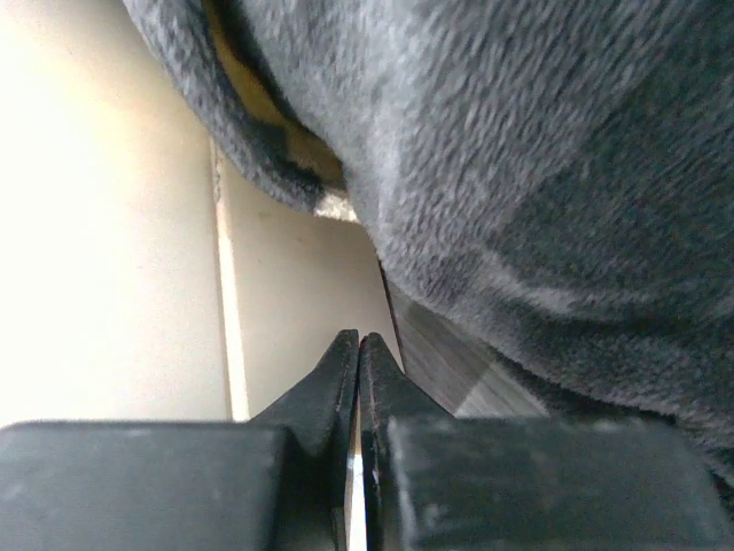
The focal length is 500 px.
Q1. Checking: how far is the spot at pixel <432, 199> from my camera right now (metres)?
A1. 0.081

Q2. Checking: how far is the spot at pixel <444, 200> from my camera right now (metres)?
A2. 0.081

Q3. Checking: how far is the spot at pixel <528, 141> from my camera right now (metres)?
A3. 0.069

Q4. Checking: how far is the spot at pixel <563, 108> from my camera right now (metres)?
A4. 0.064

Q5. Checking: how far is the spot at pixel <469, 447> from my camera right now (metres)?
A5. 0.033

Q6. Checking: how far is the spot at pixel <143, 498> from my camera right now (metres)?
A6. 0.031

